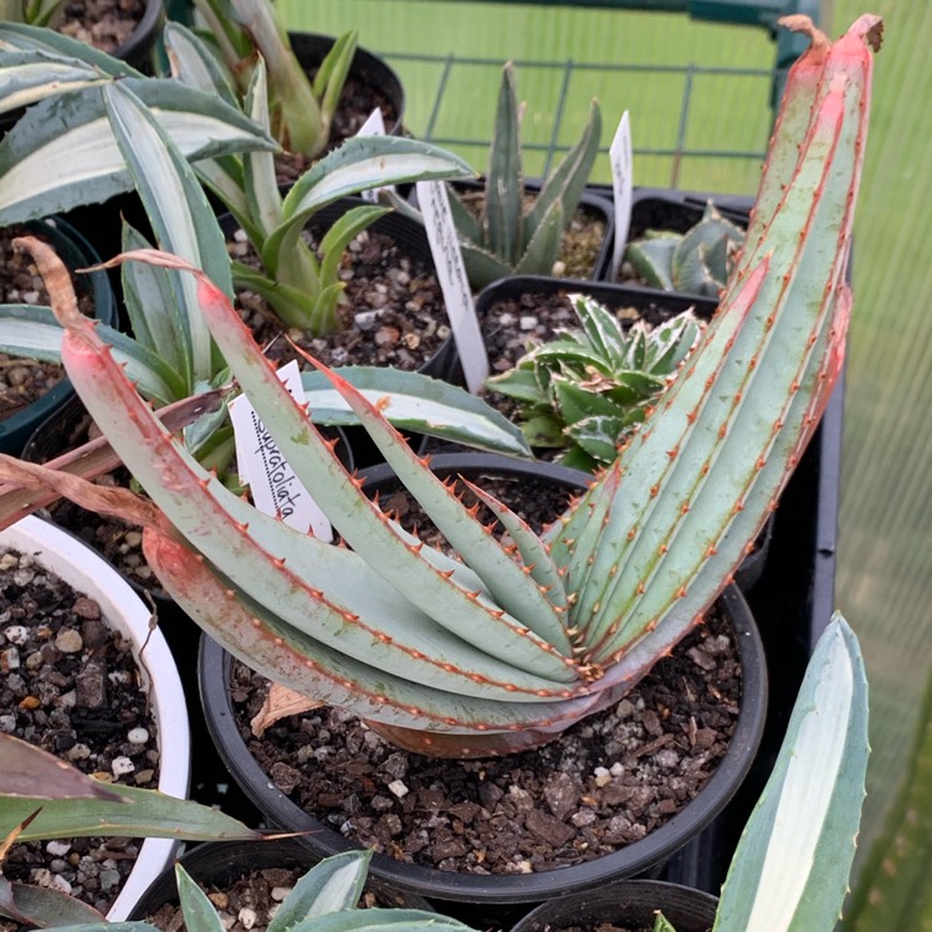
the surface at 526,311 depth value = 572 mm
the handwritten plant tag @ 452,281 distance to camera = 512 mm
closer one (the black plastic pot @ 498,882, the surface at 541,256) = the black plastic pot @ 498,882
